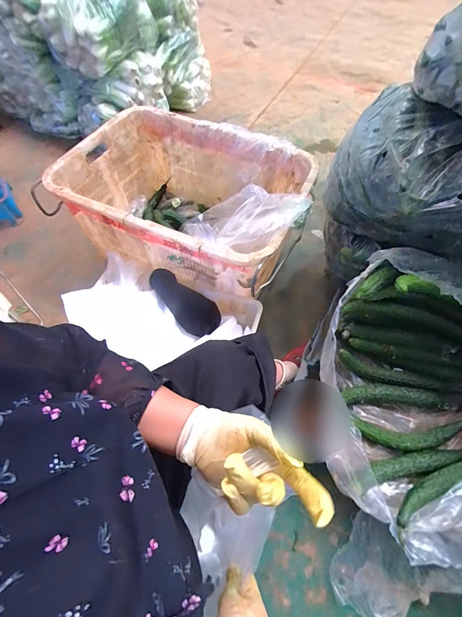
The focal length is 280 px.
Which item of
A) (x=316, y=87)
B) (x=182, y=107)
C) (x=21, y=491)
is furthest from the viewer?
(x=316, y=87)

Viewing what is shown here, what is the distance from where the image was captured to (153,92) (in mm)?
1250

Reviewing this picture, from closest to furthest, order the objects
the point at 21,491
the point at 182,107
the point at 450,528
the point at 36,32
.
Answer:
1. the point at 21,491
2. the point at 450,528
3. the point at 36,32
4. the point at 182,107

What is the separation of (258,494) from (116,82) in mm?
1450

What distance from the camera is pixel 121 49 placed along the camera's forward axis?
3.601 ft

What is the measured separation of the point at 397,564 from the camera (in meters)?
0.620

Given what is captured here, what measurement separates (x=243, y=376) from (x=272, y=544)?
48.2 cm

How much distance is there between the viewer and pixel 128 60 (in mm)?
1080

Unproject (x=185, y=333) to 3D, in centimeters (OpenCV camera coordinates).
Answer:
(-12.3, 6.9, 77.0)

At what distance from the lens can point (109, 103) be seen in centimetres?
119.9

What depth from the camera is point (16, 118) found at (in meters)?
1.330

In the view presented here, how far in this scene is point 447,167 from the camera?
52.6cm

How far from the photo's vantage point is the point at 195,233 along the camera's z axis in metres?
0.677

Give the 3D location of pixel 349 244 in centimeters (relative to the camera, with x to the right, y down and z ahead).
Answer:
(31.0, -16.8, 74.7)

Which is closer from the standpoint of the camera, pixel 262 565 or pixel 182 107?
pixel 262 565

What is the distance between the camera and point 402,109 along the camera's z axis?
597 millimetres

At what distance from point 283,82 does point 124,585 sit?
7.531 ft

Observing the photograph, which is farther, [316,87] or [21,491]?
[316,87]

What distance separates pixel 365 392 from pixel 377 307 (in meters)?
0.202

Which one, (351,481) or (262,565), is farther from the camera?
(262,565)

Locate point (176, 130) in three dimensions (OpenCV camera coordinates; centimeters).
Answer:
(-18.2, -59.2, 94.8)

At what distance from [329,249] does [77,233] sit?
0.919m

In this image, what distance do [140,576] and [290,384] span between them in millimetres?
566
